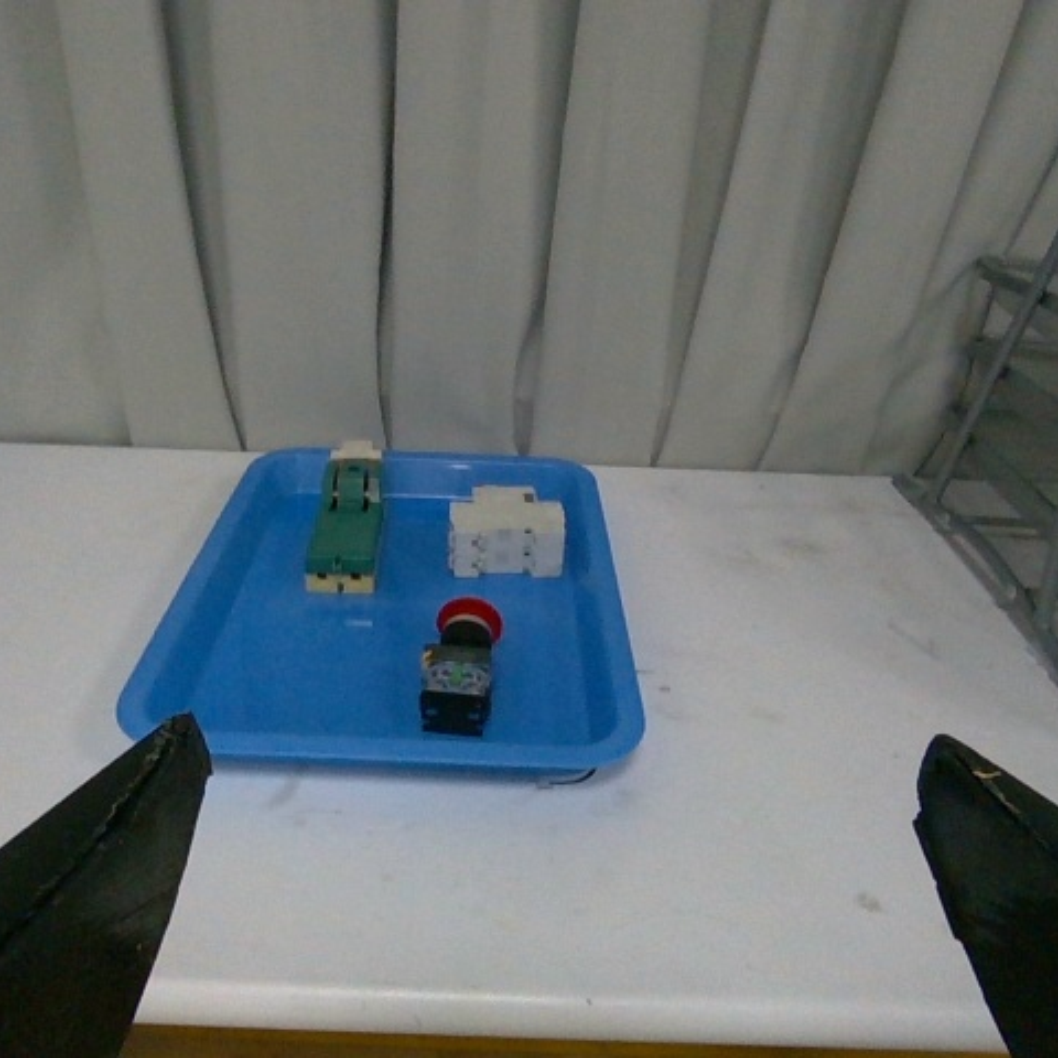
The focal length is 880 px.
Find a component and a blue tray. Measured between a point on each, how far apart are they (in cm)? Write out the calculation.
Component: at (505, 530), depth ≈ 57.7 cm
Blue tray: at (289, 673), depth ≈ 50.5 cm
Offset across the image ≈ 15.1 cm
Depth offset = 57.7 - 50.5 = 7.2 cm
Distance = √(offset across the image² + depth offset²) = √(15.1² + 7.2²) = 16.7 cm
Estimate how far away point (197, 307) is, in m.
0.67
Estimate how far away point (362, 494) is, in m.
0.61
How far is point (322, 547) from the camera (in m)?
0.56
